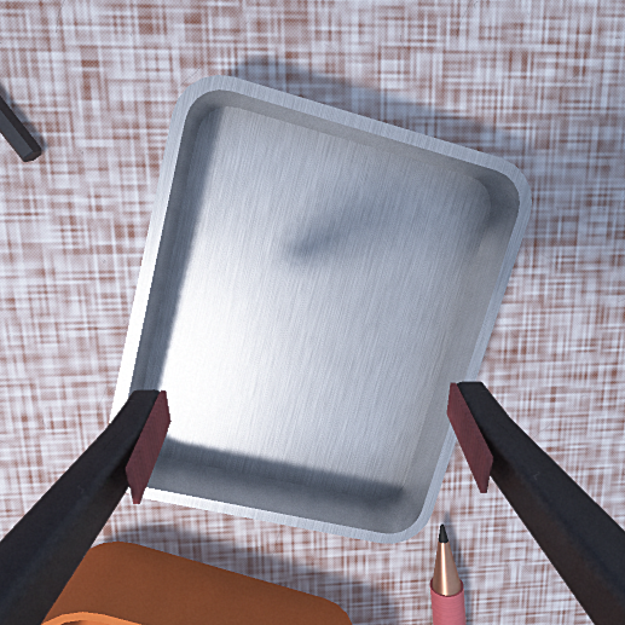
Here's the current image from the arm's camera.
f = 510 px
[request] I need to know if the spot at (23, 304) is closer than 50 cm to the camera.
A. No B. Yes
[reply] B
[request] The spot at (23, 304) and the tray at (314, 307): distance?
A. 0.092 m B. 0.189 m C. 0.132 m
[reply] C
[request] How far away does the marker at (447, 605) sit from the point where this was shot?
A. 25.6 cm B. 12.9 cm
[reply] A
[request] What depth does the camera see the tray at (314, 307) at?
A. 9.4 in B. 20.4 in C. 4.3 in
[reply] A
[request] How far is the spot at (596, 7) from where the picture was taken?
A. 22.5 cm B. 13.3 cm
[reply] A
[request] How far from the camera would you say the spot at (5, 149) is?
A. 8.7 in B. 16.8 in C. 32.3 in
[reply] A
